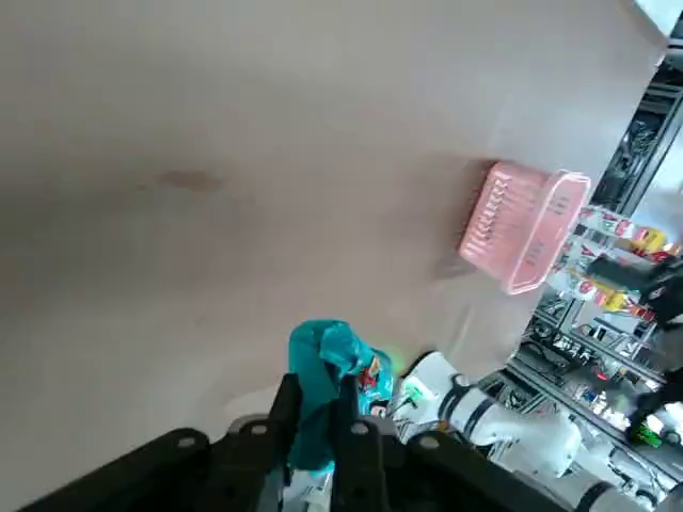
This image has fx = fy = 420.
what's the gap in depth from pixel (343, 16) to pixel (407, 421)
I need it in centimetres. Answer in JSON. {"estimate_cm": 62.2}
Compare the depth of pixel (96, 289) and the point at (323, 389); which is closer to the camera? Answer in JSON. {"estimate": "point at (323, 389)"}
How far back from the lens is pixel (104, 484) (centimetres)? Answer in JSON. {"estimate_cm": 8.7}
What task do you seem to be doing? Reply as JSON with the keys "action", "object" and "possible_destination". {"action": "picking up or moving", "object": "teal cloth item", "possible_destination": "pink basket"}
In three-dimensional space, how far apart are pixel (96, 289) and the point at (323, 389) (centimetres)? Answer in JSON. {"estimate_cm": 42.6}
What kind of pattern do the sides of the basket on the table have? Its sides are perforated with rows of narrow slots.
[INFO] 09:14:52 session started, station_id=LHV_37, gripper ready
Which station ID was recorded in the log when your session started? The recorded station ID was LHV_37.
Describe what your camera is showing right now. A dark gripper holds a crumpled teal cloth item with a printed picture over a pale tabletop, with a pink plastic basket near the table's edge and robot arms, metal framing and cables beyond.
